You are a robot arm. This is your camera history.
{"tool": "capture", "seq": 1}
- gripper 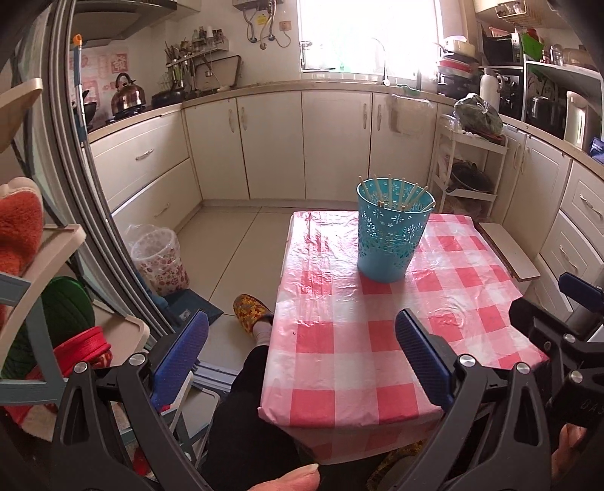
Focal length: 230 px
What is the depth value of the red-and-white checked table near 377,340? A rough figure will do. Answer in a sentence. The red-and-white checked table near 377,340 is at a depth of 32 centimetres.
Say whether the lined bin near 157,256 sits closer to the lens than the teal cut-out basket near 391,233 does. No.
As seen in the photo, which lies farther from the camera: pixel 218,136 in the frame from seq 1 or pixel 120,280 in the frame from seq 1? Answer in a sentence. Comparing how far pixel 218,136 in the frame from seq 1 and pixel 120,280 in the frame from seq 1 are from the camera, the farther is pixel 218,136 in the frame from seq 1.
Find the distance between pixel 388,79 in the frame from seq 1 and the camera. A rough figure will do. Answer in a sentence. Pixel 388,79 in the frame from seq 1 is at a depth of 133 centimetres.
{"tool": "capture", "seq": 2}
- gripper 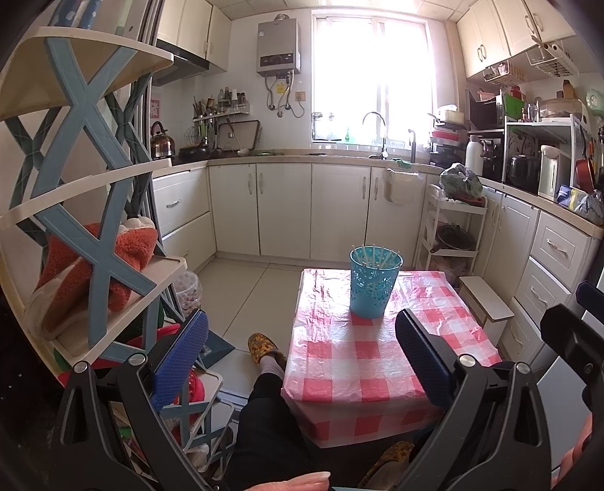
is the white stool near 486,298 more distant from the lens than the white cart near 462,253 No.
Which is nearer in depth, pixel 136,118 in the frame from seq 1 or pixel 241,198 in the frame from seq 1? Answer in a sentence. Between pixel 136,118 in the frame from seq 1 and pixel 241,198 in the frame from seq 1, the one more in the foreground is pixel 136,118 in the frame from seq 1.
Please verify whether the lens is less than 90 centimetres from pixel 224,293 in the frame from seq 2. No.
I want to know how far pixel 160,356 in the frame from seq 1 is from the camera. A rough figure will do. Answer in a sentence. The distance between the lens and pixel 160,356 in the frame from seq 1 is 7 centimetres.
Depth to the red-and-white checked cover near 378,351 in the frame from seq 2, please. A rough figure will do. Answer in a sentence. Seen from the camera, the red-and-white checked cover near 378,351 in the frame from seq 2 lies at a depth of 48 centimetres.
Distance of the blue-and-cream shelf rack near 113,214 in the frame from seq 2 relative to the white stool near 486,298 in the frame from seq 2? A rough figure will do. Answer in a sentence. The straight-line distance between the white stool near 486,298 in the frame from seq 2 and the blue-and-cream shelf rack near 113,214 in the frame from seq 2 is 135 centimetres.
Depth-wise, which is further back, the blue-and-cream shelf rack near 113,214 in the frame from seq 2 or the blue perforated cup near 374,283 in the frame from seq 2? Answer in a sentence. Of the blue-and-cream shelf rack near 113,214 in the frame from seq 2 and the blue perforated cup near 374,283 in the frame from seq 2, the one sitting further away is the blue perforated cup.
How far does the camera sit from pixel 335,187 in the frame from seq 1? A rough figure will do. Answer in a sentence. The z-distance from the camera to pixel 335,187 in the frame from seq 1 is 138 centimetres.
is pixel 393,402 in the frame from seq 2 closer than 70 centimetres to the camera Yes.
